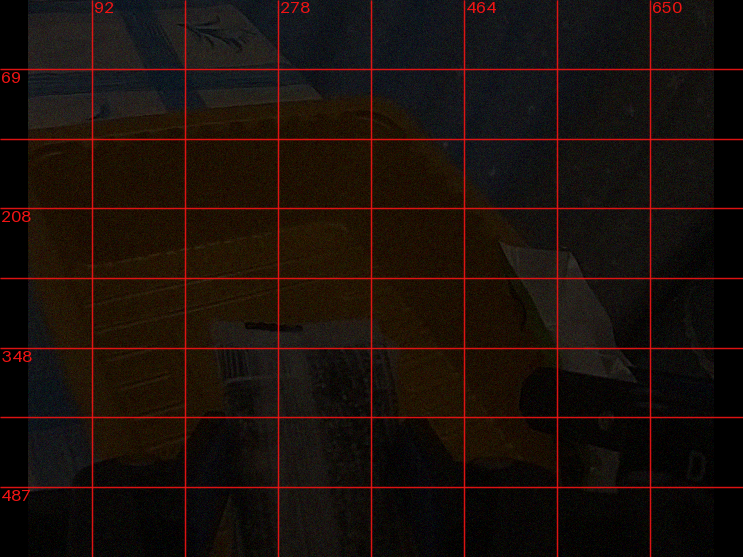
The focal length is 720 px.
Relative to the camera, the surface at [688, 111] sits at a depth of 106.9cm.
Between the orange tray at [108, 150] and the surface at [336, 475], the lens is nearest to the surface at [336, 475].
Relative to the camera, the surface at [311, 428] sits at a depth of 15.2cm.
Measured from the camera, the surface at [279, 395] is 15.5cm away.
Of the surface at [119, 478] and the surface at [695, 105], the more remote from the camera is the surface at [695, 105].
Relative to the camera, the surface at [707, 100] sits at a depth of 104.7cm.
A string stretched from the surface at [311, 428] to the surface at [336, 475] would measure 1.2cm.
